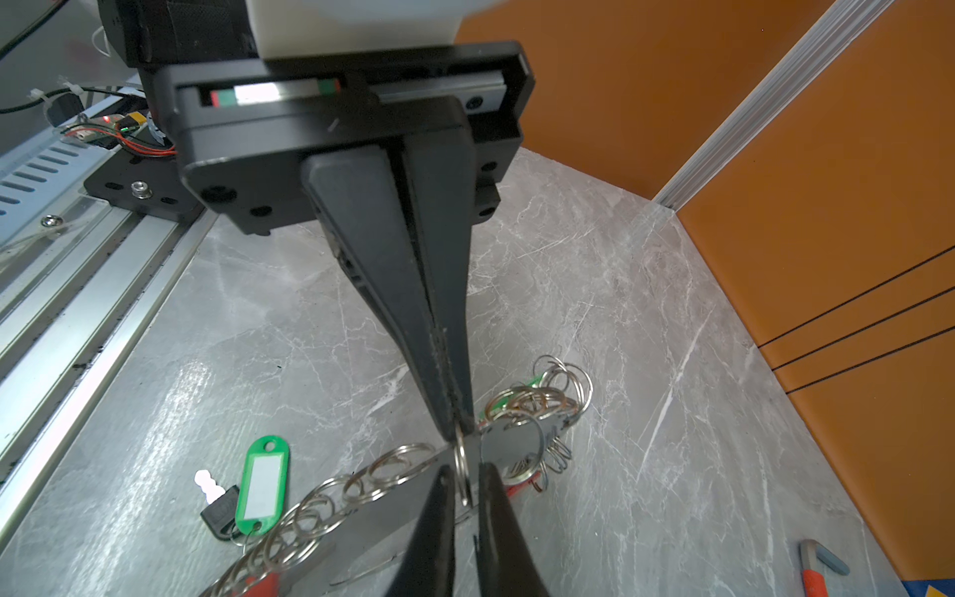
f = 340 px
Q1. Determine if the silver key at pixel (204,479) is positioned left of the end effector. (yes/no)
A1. yes

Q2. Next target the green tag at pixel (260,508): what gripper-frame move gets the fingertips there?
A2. 11.1 cm to the left, 9.6 cm down, 5.3 cm forward

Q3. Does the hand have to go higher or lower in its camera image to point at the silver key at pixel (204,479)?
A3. down

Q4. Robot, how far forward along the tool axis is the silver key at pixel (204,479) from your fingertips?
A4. about 6.0 cm

